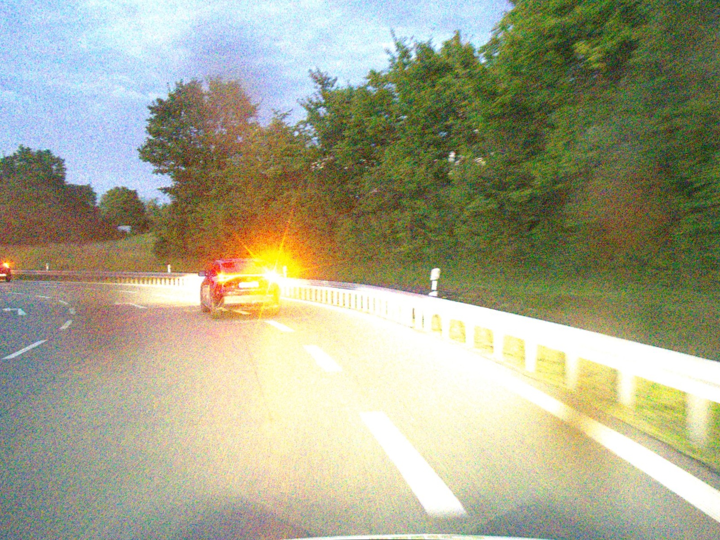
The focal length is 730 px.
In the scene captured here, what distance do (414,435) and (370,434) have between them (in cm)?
45

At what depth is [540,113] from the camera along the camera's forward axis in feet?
67.8

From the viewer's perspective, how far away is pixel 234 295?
19047 mm

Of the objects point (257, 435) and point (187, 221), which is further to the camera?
point (187, 221)

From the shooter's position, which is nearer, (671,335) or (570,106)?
(671,335)

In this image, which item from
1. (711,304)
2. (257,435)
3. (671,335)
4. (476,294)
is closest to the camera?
(257,435)

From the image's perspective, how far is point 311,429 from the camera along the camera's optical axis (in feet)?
22.4

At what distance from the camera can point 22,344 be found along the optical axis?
15893 millimetres

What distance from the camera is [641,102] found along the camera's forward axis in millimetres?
14417

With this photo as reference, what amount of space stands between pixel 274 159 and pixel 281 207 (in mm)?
3677

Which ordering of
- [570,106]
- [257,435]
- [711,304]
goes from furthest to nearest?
1. [570,106]
2. [711,304]
3. [257,435]

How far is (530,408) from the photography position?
766 cm

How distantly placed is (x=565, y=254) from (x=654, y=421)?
11.4m

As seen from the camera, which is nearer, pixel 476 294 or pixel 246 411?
pixel 246 411

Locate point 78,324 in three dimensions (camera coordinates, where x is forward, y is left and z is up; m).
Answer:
(20.71, 7.88, -1.46)

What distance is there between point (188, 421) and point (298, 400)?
1386mm

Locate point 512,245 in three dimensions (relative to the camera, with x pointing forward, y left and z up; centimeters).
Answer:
(1985, -419, 66)

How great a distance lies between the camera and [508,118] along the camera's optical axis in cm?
2039

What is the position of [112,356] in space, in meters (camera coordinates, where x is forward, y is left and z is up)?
(12.93, 4.33, -1.44)

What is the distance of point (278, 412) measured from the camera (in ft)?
25.2

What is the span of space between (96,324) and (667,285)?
1476 centimetres

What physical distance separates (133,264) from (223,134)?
11801 millimetres

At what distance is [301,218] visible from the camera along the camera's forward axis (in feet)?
124
